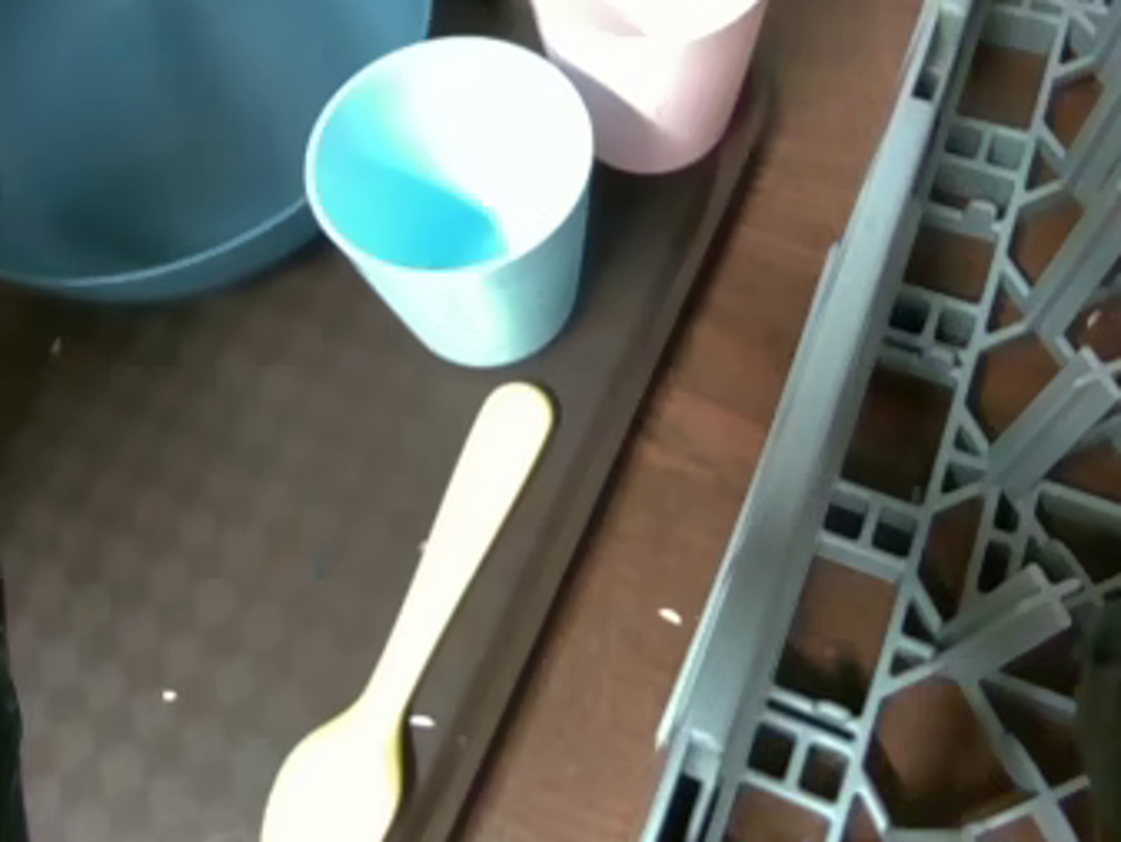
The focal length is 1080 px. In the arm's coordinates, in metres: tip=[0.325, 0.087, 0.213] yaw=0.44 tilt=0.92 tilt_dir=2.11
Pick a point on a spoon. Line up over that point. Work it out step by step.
Spoon: pixel (340, 777)
Going straight down, the gripper lands at: (630, 836)
Offset right in the picture: about -0.078 m
Offset up in the picture: about 0.015 m
Picture right, in the arm's axes = (cos(yaw), sin(yaw)) = (cos(0.44), sin(0.44)) = (0.905, 0.426)
Picture up, in the arm's axes = (-sin(yaw), cos(yaw)) = (-0.426, 0.905)
Move = offset right * picture right + offset up * picture up = -0.078 * (0.905, 0.426) + 0.015 * (-0.426, 0.905) = (-0.077, -0.020) m
Target = tip + move = (0.325, 0.087) + (-0.077, -0.020) = (0.248, 0.067) m
Distance to move = sqrt((-0.077)^2 + (-0.020)^2) = 0.080 m
Lined up before moving (within 0.02 m)? 0.080 >= 0.02, so no
